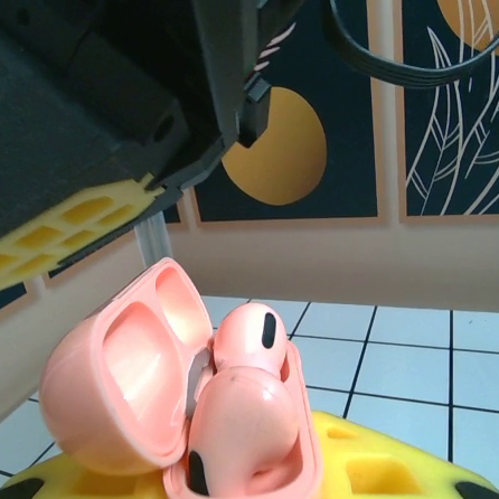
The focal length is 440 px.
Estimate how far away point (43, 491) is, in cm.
6.2
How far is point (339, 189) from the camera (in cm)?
67.3
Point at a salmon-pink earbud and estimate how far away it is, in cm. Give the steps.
Position in the image: (243, 425)
Edge pixels: (189, 432), (297, 432)
Size in pixels = 297 - 189 = 108 px
Real size ~ 1.5 cm
Depth = focal length * real size / size in pixels = 440 * 1.5 / 108 = 6.1 cm
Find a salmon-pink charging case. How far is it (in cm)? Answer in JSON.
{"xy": [114, 380], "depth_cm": 5.8}
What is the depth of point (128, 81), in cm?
7.4
